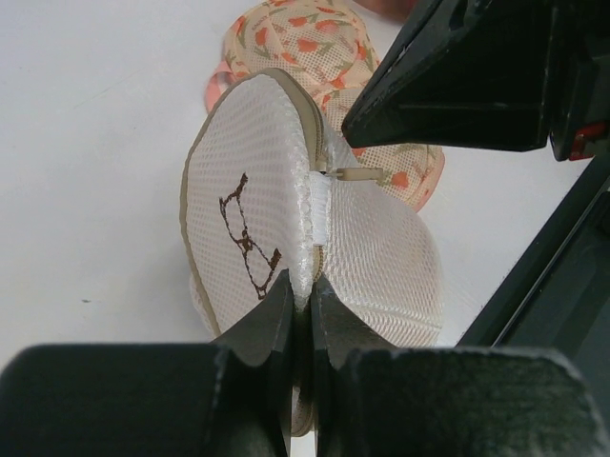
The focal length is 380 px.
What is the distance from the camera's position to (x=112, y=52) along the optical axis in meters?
0.413

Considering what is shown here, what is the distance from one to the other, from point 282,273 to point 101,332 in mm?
256

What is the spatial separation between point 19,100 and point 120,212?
0.539ft

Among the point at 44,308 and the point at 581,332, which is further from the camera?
the point at 581,332

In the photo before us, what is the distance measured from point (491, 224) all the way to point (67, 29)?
0.524 meters

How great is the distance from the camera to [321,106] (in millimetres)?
386

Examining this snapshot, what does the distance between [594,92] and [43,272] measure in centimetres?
39.1

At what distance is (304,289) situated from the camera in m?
0.114

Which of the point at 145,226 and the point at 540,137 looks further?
the point at 145,226

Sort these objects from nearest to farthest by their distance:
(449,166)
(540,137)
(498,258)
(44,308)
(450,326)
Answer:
(540,137) → (44,308) → (450,326) → (498,258) → (449,166)

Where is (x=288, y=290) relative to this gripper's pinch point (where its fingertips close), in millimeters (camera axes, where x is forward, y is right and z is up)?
(-31, -4, -1)

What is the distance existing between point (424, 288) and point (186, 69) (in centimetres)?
35.9

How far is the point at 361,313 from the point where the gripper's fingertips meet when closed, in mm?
41

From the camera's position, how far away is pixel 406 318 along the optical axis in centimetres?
20.9

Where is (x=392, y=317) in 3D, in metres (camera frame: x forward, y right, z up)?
(0.196, 0.045, -0.044)

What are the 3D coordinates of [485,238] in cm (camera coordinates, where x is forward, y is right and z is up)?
(41.2, 19.8, -0.4)

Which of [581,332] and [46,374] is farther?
[581,332]

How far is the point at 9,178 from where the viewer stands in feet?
1.142

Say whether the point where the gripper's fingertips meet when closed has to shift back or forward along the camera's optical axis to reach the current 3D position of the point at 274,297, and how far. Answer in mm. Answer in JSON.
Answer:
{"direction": "back", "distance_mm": 37}

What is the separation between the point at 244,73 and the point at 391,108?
1.000ft

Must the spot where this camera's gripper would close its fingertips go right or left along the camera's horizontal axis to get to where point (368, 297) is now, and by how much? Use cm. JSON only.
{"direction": "right", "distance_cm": 3.1}

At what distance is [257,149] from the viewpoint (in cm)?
14.8

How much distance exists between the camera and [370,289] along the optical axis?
183mm

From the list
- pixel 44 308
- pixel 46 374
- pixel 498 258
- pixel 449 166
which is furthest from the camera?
pixel 449 166

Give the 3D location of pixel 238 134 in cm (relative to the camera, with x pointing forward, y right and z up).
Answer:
(16.5, -3.0, 4.4)

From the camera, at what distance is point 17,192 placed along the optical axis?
1.131 feet

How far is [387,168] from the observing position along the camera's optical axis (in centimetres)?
36.6
